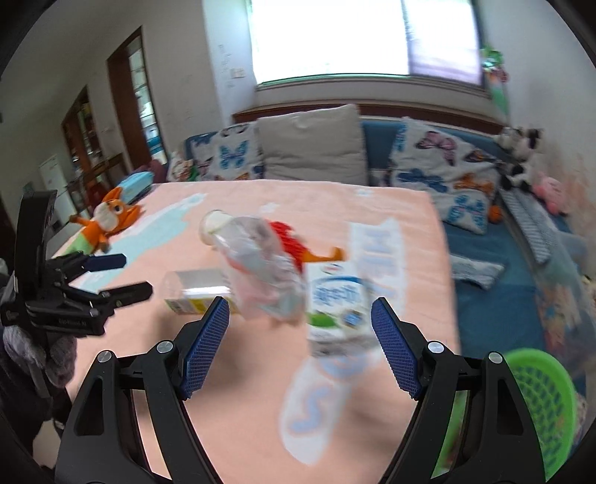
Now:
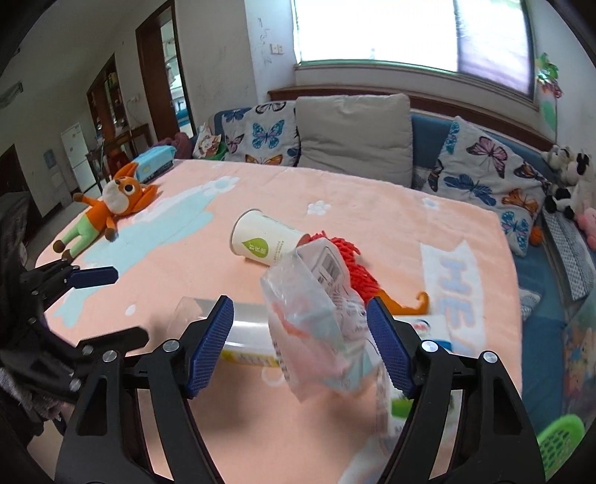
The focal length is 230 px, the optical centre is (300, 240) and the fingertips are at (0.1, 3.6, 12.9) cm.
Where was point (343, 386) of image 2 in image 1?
[278, 313]
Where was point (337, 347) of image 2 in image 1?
[266, 279]
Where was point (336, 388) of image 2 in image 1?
[273, 314]
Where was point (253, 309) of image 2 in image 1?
[216, 272]
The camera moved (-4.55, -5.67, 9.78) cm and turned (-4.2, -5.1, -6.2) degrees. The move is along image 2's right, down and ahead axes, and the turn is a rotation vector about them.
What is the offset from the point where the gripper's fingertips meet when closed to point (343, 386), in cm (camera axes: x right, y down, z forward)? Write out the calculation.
Match in image 1: (278, 313)
Lens distortion: too large to triangulate
Estimated depth ≈ 15.4 cm
Right of the camera ≈ 3.4 cm
Down from the camera ≈ 11.7 cm
Offset = (right, down, depth) − fingertips = (3.4, 11.7, 15.4) − (0.1, 3.6, 12.9) = (3.3, 8.1, 2.5) cm
Between the fingers? no
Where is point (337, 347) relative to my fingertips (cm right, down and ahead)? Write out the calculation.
Match in image 1: (266, 279)
Lens distortion: too large to triangulate
Estimated depth ≈ 15.5 cm
Right of the camera ≈ 2.7 cm
Down from the camera ≈ 7.9 cm
Offset = (right, down, depth) − fingertips = (2.7, 7.9, 15.5) − (0.1, 3.6, 12.9) = (2.6, 4.3, 2.6) cm
Between the fingers? no
